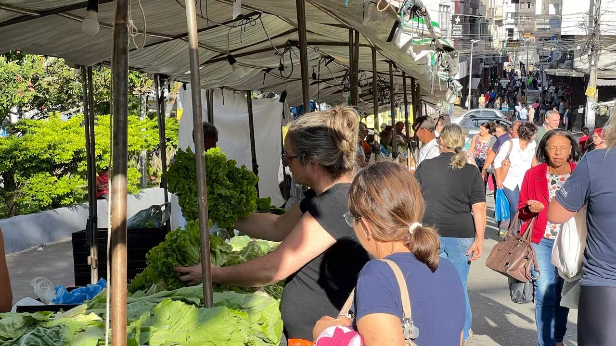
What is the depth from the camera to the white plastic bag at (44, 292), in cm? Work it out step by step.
Edges: (33, 278), (51, 303)
True size parallel to the image plane ~ 22.0 cm
Apparent size = sqrt((51 - 33)**2 + (303 - 278)**2) = 31 px
Focal length ~ 630 px
Depth = focal length * true size / apparent size = 630 * 22.0 / 31 = 447.1 cm
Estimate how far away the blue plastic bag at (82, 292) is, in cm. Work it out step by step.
Edges: (54, 295), (105, 287)
True size parallel to the image plane ~ 35.6 cm
Apparent size = sqrt((105 - 54)**2 + (295 - 287)**2) = 52 px
Depth = focal length * true size / apparent size = 630 * 35.6 / 52 = 431.3 cm
